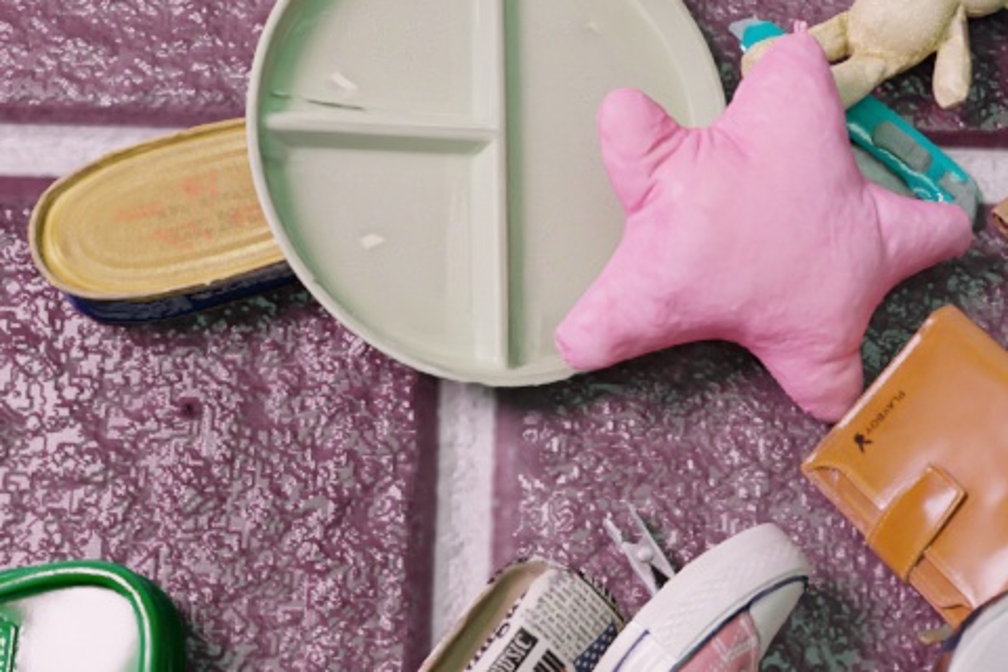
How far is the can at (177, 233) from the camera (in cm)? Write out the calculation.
Endpoints: (35, 264), (257, 197)
True size ≈ 10.6 cm
Size in the image = √((257 − 35)² + (264 − 197)²) = 232 px
Focal length ≈ 1930 px
Distance from the camera = focal length × true size ÷ size in the image = 1930 × 10.6 ÷ 232 = 88.2 cm
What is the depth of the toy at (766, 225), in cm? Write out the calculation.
Endpoints: (557, 346), (970, 220)
True size ≈ 19.7 cm
Size in the image = √((970 − 557)² + (346 − 220)²) = 432 px
Distance from the camera = focal length × true size ÷ size in the image = 1930 × 19.7 ÷ 432 = 88.0 cm
